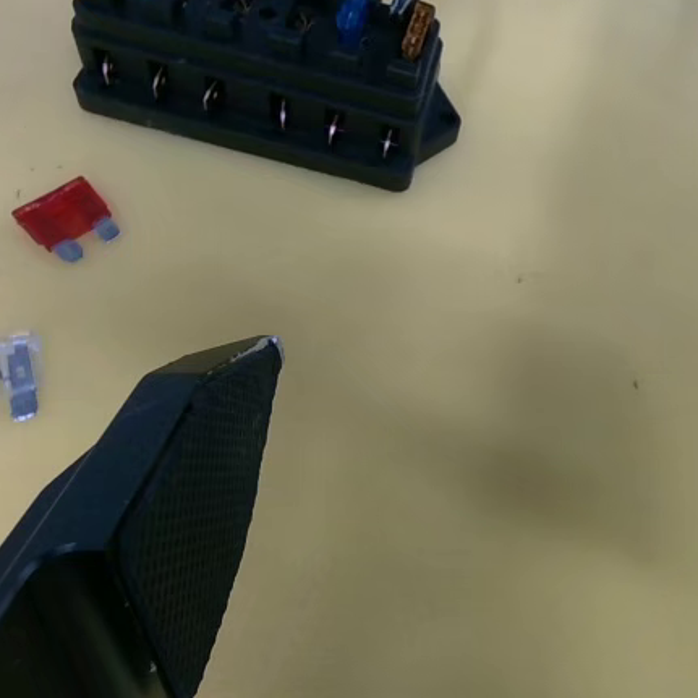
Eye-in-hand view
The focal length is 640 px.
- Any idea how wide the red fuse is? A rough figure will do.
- I'd say 0.02 metres.
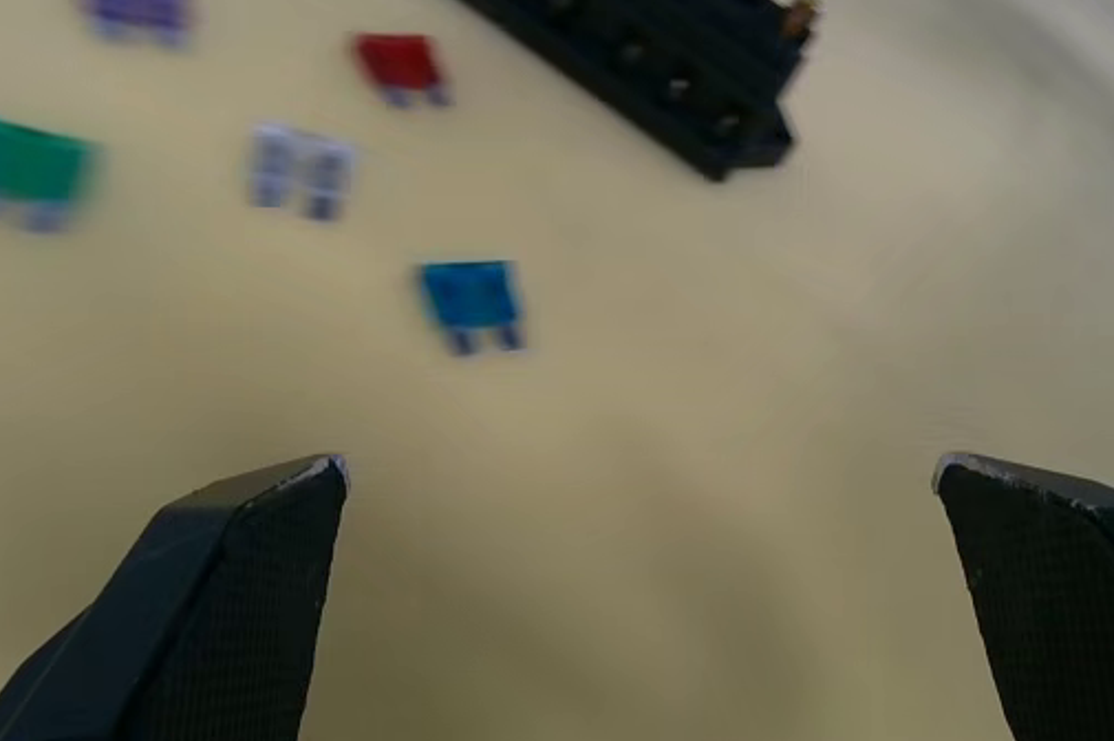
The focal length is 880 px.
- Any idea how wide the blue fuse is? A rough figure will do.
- I'd say 0.02 metres.
